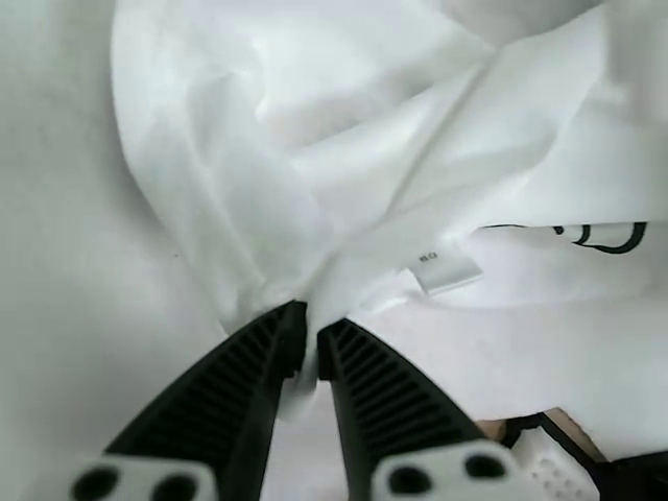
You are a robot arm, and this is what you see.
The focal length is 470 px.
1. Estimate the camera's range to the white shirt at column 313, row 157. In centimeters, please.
Close to 15.5cm.
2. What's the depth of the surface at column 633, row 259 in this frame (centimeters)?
The depth is 19.1cm.
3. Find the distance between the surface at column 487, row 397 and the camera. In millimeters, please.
221mm.
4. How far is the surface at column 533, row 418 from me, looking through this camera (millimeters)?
About 232mm from the camera.
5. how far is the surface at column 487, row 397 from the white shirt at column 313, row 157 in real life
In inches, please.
Straight line: 5.6in.
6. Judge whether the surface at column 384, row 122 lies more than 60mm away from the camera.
yep
